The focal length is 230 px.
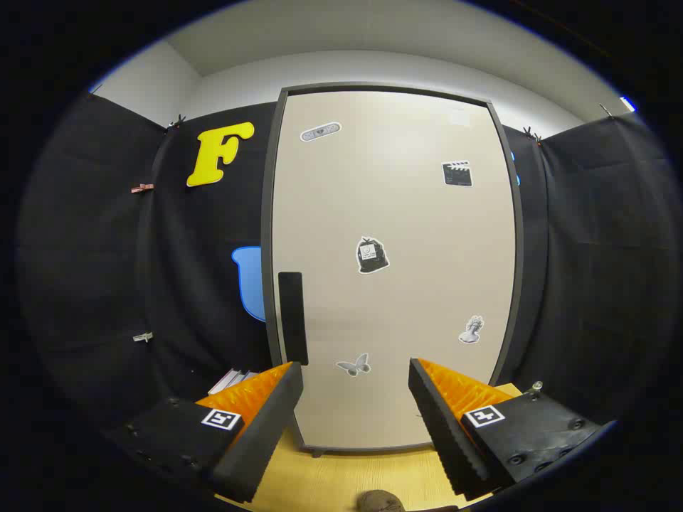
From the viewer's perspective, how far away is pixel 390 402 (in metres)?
0.301

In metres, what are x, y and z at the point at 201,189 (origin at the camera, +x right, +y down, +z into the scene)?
(-0.538, -0.296, 0.746)

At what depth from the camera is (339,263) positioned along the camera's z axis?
301 millimetres

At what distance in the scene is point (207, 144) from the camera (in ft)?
2.406

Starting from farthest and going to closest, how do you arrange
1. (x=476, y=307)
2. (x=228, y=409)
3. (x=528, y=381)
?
(x=528, y=381) → (x=476, y=307) → (x=228, y=409)

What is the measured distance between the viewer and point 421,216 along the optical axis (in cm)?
28.8

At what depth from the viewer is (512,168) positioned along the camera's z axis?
10.35 inches

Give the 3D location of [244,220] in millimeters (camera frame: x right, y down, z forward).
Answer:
(-341, -143, 761)

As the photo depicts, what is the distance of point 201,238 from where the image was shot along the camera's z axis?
2.479ft

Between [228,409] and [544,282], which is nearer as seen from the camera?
[228,409]

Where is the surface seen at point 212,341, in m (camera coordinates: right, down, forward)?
(-0.515, 0.377, 0.759)

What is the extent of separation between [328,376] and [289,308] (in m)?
0.134

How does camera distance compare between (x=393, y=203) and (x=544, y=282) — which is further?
(x=544, y=282)

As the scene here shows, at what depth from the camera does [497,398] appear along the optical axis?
73mm

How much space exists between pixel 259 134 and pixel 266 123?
2.57 inches

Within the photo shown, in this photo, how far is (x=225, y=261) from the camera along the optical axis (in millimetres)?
765

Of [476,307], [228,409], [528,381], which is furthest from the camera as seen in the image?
[528,381]

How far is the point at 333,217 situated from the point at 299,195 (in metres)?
0.061

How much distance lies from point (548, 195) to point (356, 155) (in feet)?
3.394

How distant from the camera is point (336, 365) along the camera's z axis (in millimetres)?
306

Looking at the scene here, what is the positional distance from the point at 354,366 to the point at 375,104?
0.461m

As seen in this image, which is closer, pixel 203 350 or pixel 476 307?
pixel 476 307

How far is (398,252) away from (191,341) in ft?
3.034
